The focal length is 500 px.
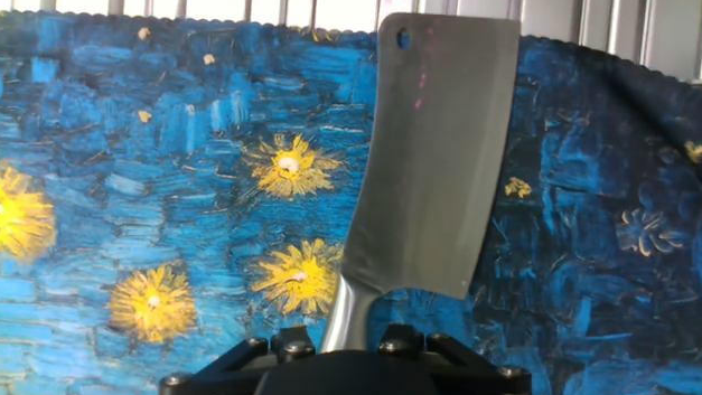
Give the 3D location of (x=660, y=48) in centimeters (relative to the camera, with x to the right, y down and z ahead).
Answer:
(19.1, -9.2, 31.1)

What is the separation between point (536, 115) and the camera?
0.310 m

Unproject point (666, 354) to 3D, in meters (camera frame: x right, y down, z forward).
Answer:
(0.201, 0.100, 0.322)

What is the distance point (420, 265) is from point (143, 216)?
0.172 metres

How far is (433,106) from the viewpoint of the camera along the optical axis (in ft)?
1.006

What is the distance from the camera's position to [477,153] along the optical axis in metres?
0.309

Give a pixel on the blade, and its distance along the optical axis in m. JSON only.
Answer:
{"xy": [436, 153], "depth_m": 0.309}

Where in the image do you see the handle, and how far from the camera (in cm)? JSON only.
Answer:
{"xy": [344, 316], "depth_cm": 30.3}

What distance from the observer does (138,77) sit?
30.5 cm

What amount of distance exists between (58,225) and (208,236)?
0.090 meters

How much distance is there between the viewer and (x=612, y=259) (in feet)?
1.041

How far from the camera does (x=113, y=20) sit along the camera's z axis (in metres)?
0.304

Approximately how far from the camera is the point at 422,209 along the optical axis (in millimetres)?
310

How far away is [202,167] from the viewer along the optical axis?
1.014ft

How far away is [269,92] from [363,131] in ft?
0.203

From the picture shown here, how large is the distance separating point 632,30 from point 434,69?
12.5 cm
